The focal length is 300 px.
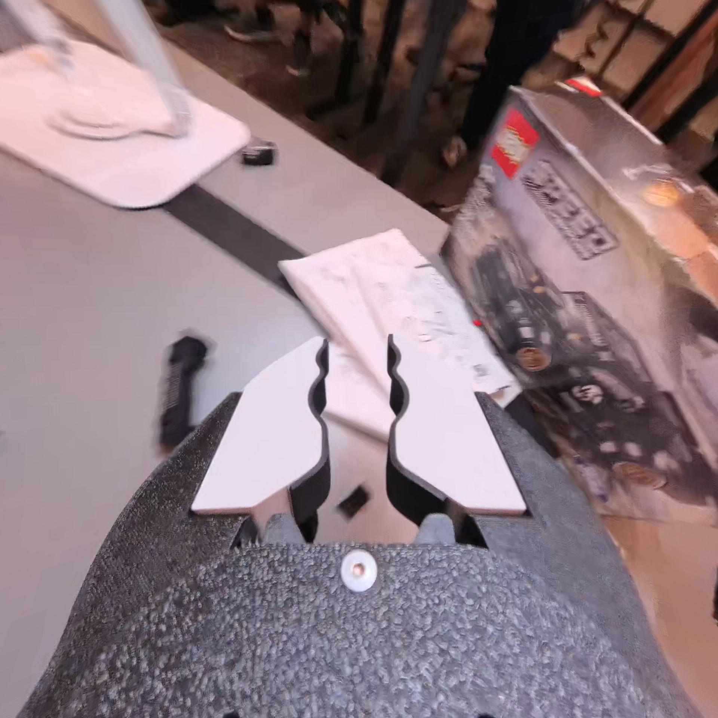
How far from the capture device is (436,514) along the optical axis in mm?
67

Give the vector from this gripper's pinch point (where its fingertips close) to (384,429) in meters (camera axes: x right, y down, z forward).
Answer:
(0.018, 0.056, 0.060)

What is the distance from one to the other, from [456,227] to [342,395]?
18.6 cm

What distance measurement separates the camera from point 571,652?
1.62 inches

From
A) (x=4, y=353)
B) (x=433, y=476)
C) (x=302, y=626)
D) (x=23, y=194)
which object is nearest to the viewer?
(x=302, y=626)

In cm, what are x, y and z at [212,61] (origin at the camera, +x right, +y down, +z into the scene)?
(-77.2, -156.2, 158.4)

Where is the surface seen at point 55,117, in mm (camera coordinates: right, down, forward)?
(-268, -213, 266)

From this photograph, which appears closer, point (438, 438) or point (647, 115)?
point (438, 438)

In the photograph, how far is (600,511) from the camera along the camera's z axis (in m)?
0.220

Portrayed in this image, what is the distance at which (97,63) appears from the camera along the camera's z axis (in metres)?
0.313

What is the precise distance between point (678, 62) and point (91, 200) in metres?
1.939

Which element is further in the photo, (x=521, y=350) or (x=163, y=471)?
(x=521, y=350)

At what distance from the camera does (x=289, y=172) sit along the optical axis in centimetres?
31.6

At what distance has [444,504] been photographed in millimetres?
64

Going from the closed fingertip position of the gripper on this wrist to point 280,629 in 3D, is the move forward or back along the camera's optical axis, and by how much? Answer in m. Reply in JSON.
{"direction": "back", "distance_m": 0.101}

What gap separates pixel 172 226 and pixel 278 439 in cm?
26.1

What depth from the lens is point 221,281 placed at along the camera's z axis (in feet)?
0.797

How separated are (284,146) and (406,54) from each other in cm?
270.6

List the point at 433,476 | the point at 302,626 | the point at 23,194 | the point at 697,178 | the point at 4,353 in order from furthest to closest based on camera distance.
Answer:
the point at 23,194, the point at 4,353, the point at 697,178, the point at 433,476, the point at 302,626

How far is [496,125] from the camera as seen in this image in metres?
0.202

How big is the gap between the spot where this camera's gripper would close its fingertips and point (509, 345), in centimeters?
16.7

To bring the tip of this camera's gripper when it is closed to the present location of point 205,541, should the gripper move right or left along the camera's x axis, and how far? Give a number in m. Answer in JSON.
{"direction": "left", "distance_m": 0.029}

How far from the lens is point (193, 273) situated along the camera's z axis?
24.1 centimetres

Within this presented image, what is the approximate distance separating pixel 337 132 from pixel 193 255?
1.720 meters

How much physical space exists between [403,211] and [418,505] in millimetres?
327

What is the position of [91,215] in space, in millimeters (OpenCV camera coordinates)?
(-215, -115, 242)

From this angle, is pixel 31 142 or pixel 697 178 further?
pixel 31 142
